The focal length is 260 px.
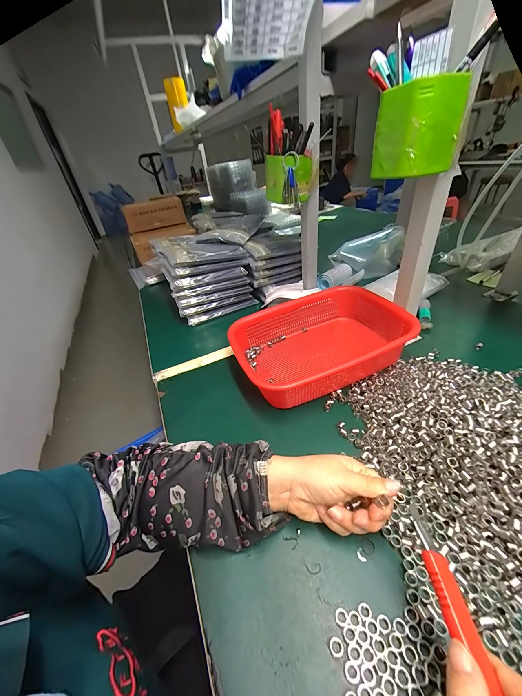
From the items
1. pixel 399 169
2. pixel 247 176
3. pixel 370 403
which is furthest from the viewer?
pixel 247 176

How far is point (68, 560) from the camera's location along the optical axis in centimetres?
20.6

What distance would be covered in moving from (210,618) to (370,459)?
8.90 inches

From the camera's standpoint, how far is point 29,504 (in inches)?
7.77

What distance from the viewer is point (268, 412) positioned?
42.0 centimetres

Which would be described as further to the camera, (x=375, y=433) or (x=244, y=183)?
(x=244, y=183)

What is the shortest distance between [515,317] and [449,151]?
479 millimetres

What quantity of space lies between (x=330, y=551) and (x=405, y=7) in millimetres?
705

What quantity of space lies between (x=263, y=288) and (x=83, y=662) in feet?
2.16

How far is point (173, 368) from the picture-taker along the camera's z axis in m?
0.52

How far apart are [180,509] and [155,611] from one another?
22.8 cm

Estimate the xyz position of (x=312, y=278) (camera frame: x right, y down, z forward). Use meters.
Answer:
(0.140, -0.188, 0.709)

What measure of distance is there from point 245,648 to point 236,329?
0.40 meters

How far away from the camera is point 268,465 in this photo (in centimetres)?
26.8

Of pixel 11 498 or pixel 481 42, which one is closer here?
pixel 11 498

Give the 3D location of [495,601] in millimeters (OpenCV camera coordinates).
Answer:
(195, 210, 217)

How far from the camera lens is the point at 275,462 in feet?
0.89

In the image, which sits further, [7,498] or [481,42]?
[481,42]

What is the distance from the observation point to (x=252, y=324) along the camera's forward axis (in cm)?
51.1

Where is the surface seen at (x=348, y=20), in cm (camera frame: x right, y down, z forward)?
(14.7, -54.9, 43.9)

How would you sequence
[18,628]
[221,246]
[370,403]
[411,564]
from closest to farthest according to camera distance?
[18,628]
[411,564]
[370,403]
[221,246]

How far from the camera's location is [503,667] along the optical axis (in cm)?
15.2

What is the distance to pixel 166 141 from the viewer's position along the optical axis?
2.23m
